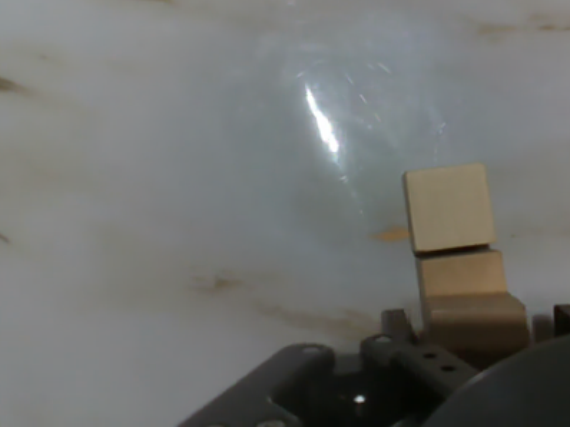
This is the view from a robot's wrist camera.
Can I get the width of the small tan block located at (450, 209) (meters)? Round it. 0.03
